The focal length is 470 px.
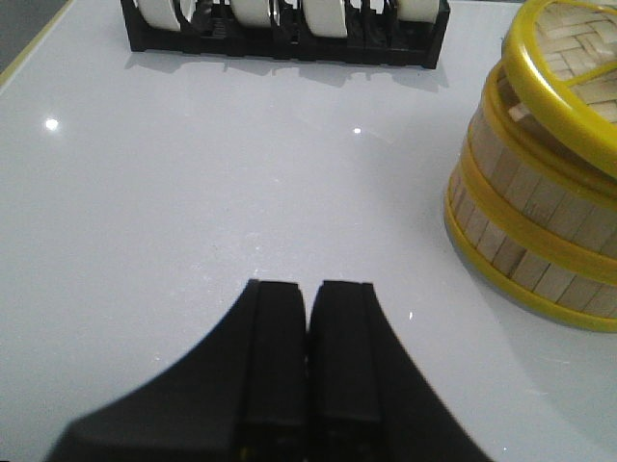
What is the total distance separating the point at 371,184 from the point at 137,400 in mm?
415

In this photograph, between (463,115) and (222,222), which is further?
(463,115)

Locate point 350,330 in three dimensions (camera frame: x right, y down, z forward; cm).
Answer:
(0.8, 2.5, 9.6)

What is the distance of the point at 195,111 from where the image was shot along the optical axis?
54.0cm

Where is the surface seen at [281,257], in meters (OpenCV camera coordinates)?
(-0.024, 0.041, 0.401)

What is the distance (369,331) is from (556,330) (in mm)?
330

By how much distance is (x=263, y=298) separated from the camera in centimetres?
10.7

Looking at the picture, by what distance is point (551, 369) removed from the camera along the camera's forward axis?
343 mm

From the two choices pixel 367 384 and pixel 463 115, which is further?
pixel 463 115

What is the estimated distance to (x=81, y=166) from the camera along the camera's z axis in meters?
0.464

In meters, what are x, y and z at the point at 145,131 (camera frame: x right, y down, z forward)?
(-0.176, -0.084, 0.510)

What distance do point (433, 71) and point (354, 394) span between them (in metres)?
0.612

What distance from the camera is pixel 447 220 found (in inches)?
16.98

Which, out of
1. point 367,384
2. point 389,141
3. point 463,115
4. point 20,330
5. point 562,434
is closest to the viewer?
point 367,384

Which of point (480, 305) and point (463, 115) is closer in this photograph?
point (480, 305)

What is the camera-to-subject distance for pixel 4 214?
417mm

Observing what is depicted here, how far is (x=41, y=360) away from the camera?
0.327 metres

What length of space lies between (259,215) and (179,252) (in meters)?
0.079

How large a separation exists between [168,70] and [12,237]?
11.34 inches

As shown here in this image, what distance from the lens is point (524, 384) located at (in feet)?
1.096

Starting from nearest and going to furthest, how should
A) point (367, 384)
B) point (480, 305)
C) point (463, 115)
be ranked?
point (367, 384), point (480, 305), point (463, 115)

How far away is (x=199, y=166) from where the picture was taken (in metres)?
0.475

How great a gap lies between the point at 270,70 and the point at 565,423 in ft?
1.600
